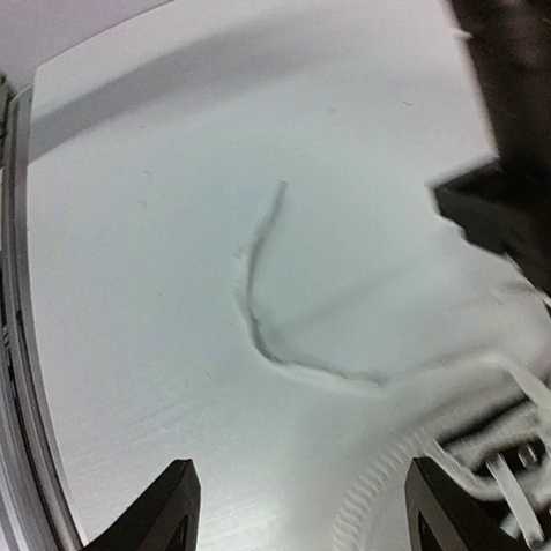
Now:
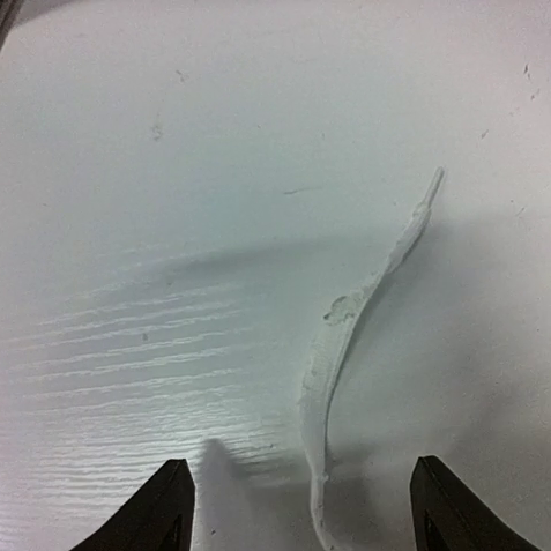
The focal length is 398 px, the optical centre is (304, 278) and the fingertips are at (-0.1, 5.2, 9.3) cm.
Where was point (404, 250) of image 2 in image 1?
[269, 220]
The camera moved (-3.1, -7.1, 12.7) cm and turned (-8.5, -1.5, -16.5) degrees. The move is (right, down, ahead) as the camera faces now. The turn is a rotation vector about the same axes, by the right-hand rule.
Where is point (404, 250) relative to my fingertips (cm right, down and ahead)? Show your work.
Match in image 1: (269, 220)
Lens distortion: small
With the camera's turn undone = (269, 220) rotated by (8.5, 1.5, 16.5) degrees = (305, 152)
Parallax in x = 305 - 404 = -99 px
Pixels from centre = 305 - 304 = 1 px
Depth = (focal length * move right - pixels from centre * move ahead) / parallax = (398 * (-3.1) - 1 * 12.7) / (-99) = (-1233.8 - 12.7) / (-99) = -1246.5 / (-99) = 12.6 cm
Right of the camera = (x - centre x) * depth / focal length = (404 - 304) * 12.6 / 398 = 3.2 cm
Down from the camera = (y - centre y) * depth / focal length = (250 - 278) * 12.6 / 398 = -0.9 cm
Offset = (right, down, depth) - fingertips = (3.2, -0.9, 12.6) - (-0.1, 5.2, 9.3) = (3.3, -6.1, 3.3) cm
If I closed now, would that point be between the fingertips? no
